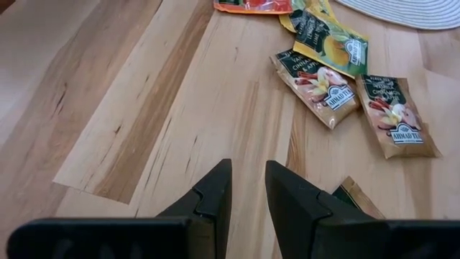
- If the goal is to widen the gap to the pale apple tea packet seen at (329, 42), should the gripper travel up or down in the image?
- down
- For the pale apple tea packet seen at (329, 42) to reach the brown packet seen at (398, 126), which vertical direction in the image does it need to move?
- down
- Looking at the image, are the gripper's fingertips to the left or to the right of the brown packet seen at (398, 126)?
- left
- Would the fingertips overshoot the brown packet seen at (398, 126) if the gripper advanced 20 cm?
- yes
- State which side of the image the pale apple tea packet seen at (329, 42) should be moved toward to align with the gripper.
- left
